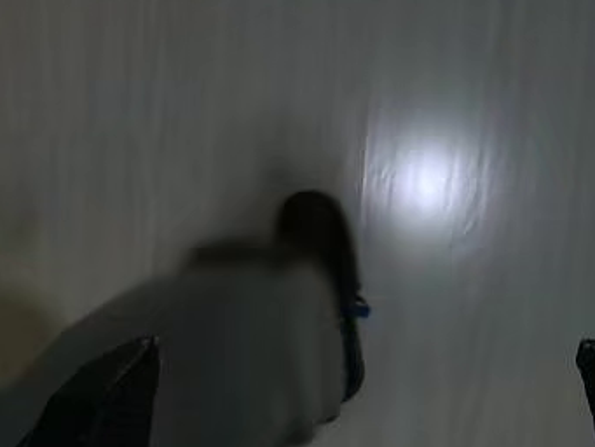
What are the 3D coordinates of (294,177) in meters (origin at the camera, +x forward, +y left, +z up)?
(0.621, 0.003, 0.040)

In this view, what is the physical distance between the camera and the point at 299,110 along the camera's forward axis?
0.613 meters

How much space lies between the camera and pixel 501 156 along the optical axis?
1.963ft

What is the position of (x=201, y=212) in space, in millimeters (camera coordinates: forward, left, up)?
(632, 85, 9)

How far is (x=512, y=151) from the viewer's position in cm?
59.6

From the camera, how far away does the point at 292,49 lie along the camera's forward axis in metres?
0.609

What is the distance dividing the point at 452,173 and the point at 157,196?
25.9cm

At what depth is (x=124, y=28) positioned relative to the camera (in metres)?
0.623

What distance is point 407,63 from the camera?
1.969 feet

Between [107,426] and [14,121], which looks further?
[14,121]

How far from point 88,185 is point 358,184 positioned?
0.241 metres

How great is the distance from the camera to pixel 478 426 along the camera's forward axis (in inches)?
24.43

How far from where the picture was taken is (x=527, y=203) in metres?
0.598

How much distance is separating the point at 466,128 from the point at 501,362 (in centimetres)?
20.6

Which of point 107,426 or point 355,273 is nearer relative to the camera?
point 107,426

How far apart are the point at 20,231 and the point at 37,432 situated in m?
0.606

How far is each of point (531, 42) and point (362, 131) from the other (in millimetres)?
156

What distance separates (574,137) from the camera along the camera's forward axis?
588 millimetres

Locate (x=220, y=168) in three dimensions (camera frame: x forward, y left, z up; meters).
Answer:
(0.627, 0.067, 0.048)

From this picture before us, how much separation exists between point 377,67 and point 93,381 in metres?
0.538

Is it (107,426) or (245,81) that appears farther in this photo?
(245,81)
